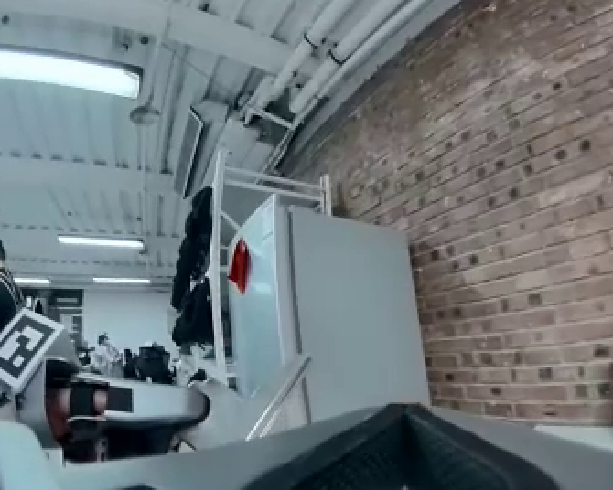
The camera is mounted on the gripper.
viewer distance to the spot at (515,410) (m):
0.606
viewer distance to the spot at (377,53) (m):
1.467
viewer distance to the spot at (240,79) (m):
2.062
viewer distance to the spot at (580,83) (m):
0.511
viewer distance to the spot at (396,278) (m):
0.940
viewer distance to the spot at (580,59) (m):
0.504
